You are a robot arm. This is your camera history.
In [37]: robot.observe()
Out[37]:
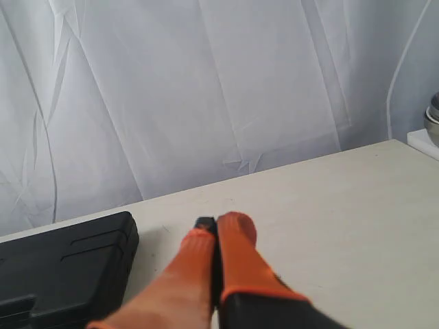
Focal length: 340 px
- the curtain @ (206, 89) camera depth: 70 cm
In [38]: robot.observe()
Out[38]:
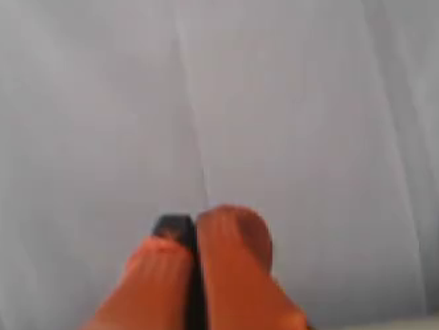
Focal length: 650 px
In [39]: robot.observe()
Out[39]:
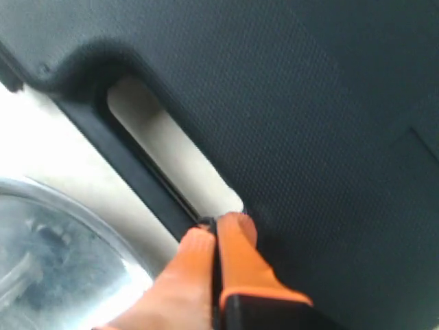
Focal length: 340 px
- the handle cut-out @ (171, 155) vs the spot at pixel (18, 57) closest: the spot at pixel (18, 57)
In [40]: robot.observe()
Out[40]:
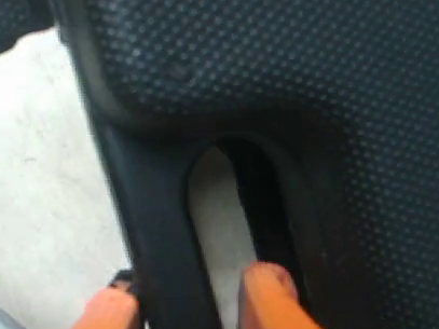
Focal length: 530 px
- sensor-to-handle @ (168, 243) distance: 9 cm
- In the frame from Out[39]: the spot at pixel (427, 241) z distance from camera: 17 cm
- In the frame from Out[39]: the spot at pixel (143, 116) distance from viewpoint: 20 cm
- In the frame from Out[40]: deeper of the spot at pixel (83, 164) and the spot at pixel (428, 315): the spot at pixel (83, 164)
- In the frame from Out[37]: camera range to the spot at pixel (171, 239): 56 cm
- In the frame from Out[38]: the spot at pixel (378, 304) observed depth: 75 cm
